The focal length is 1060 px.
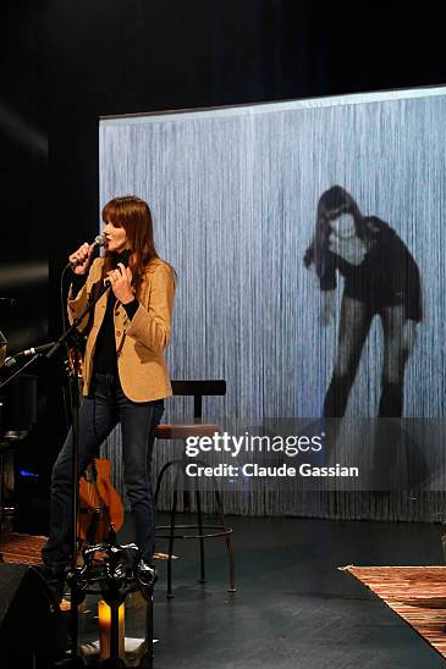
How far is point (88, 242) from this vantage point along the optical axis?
7.13m

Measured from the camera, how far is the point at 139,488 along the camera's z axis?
387cm

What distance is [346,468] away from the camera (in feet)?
21.7

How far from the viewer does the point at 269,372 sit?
6719 millimetres

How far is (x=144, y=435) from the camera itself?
12.7 ft

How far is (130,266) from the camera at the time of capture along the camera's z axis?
3913mm

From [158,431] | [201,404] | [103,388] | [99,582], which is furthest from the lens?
[201,404]

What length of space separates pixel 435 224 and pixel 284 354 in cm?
123

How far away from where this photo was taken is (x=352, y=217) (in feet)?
21.7

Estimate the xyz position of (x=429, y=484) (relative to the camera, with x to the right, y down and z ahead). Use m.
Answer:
(1.25, 0.90, 6.41)

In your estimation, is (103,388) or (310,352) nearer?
(103,388)

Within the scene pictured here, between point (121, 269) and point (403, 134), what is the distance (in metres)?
3.50

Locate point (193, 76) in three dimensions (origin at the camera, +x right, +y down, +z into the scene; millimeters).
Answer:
(-189, -1668, 6861)

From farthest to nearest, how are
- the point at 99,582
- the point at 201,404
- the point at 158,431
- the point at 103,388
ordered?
the point at 201,404
the point at 158,431
the point at 103,388
the point at 99,582

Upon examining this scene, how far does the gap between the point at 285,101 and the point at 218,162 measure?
1.95ft

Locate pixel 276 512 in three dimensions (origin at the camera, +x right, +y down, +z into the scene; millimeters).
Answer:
(341, 1128, 6750)

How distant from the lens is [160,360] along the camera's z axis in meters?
3.90

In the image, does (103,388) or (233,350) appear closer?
(103,388)

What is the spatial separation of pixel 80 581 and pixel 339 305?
4.08 meters

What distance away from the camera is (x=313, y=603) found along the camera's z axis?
421cm

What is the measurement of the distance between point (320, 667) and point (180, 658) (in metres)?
0.44

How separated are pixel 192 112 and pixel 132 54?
1.91 feet

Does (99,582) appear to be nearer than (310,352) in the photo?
Yes
